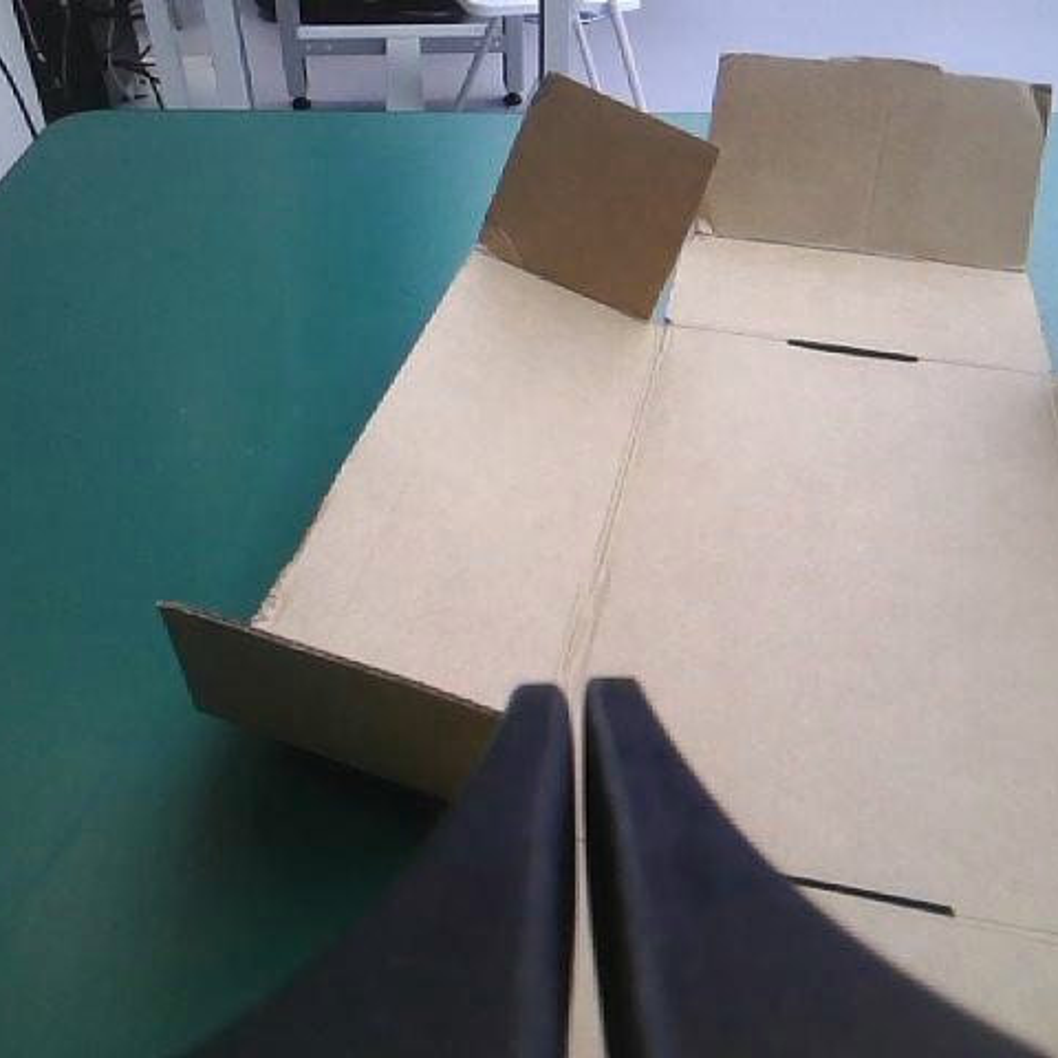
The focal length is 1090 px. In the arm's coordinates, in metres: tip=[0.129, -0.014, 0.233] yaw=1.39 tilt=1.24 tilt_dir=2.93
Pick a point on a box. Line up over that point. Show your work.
Box: at (940, 596)
Going straight down, the gripper lands: below the picture
Gap right in the picture ≈ 0.139 m
Gap up in the picture ≈ 0.189 m
Picture right, in the arm's axes = (cos(yaw), sin(yaw)) = (cos(1.39), sin(1.39)) = (0.180, 0.984)
Picture up, in the arm's axes = (-sin(yaw), cos(yaw)) = (-0.984, 0.180)
Move = gap right × picture right + gap up × picture up = 0.139 × (0.180, 0.984) + 0.189 × (-0.984, 0.180) = (-0.161, 0.171) m
New position = tip + move = (0.129, -0.014) + (-0.161, 0.171) = (-0.032, 0.157) m
Distance to move = √((-0.161)² + 0.171²) = 0.235 m
Lined up to begin with (within 0.02 m)? 0.235 ≥ 0.02, so no
